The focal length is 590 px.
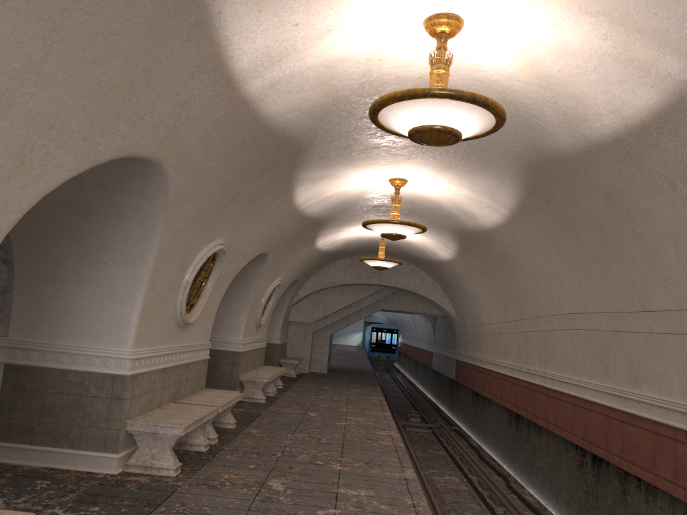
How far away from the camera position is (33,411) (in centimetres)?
603

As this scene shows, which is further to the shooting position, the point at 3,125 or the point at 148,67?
the point at 148,67

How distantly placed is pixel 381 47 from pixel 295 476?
4493 mm

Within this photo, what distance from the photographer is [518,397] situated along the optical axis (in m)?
11.8

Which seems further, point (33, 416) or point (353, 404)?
point (353, 404)

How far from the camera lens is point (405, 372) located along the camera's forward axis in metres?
37.9

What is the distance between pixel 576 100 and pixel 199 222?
13.3 feet

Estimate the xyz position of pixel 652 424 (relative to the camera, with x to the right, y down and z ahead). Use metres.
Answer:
(3.38, 1.83, 6.51)

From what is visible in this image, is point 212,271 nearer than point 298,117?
No

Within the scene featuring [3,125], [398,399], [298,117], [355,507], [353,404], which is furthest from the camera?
[398,399]

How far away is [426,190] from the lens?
379 inches

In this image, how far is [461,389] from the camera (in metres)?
18.3

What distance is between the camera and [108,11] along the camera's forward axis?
3.13 metres

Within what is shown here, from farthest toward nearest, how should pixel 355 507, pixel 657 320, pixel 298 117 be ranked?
1. pixel 657 320
2. pixel 298 117
3. pixel 355 507

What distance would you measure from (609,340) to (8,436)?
701 centimetres

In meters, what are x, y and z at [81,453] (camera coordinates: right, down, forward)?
(-2.62, 1.96, 5.94)

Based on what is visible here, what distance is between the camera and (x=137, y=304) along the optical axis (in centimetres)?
611

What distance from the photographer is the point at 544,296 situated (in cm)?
971

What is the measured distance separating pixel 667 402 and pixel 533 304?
4.33 metres

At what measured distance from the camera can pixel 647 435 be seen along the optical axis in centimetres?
660

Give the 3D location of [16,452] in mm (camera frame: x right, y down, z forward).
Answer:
(-3288, 1966, 5980)

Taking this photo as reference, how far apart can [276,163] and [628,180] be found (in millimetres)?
3757

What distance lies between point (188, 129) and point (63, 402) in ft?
10.5
